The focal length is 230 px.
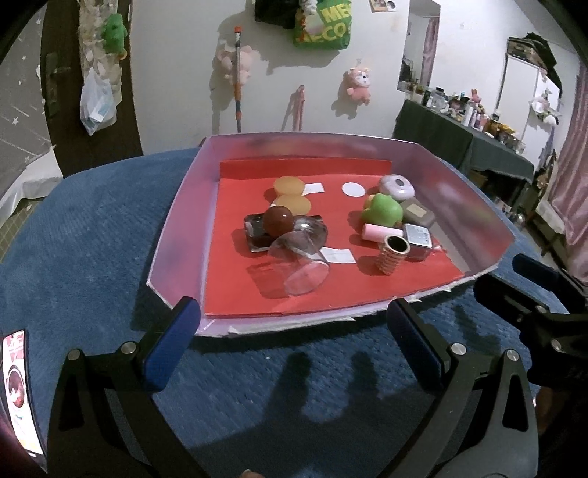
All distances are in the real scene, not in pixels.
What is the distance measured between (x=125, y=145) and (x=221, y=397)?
1354 millimetres

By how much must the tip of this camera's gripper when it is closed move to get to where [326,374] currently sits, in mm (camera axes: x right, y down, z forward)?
(24, 61, 5)

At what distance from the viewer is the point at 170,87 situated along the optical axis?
1.057 metres

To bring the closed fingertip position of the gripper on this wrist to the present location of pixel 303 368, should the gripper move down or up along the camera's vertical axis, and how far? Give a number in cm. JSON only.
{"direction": "down", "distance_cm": 5.7}

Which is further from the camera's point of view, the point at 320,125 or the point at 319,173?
the point at 320,125

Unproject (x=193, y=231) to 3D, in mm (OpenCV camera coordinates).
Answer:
(-85, -4, 183)

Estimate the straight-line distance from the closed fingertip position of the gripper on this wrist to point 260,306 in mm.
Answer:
49

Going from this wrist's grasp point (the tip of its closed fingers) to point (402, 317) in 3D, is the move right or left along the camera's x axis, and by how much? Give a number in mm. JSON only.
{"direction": "right", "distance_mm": 49}

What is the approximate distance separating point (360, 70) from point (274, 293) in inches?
60.04

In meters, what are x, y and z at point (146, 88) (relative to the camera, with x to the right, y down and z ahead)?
(-0.946, -0.963, 1.011)

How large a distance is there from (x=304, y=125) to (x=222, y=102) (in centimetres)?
56.4

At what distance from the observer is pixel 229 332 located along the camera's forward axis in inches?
4.55

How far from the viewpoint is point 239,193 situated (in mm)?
281

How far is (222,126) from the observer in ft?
4.348

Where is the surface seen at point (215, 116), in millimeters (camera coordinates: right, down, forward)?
(-495, -782, 1266)

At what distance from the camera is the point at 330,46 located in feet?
3.049

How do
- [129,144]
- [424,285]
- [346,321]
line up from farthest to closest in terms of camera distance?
[129,144]
[424,285]
[346,321]

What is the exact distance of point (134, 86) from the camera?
96.3 centimetres

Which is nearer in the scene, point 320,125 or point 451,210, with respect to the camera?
point 451,210

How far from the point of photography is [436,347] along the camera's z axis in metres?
0.063

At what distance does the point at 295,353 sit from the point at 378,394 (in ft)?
0.225

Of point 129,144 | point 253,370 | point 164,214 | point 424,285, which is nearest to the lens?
point 253,370

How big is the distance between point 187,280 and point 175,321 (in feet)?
0.251

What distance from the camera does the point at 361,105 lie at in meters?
1.306

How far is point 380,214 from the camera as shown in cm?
22.7

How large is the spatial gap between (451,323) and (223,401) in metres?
0.201
